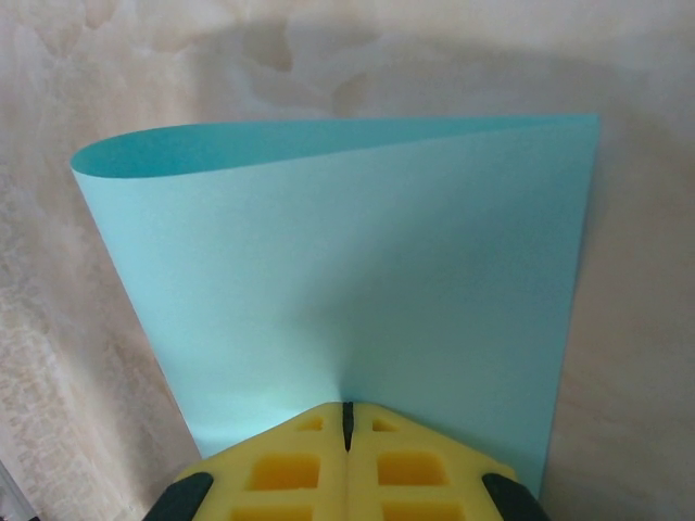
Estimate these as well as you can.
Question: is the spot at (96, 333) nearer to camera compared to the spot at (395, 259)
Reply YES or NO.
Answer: NO

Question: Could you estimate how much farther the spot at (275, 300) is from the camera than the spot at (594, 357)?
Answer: 0.026 m

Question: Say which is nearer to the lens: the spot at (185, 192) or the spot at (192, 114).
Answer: the spot at (185, 192)

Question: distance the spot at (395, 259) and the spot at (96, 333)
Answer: 0.171 m

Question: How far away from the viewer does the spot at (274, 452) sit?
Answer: 0.071 m

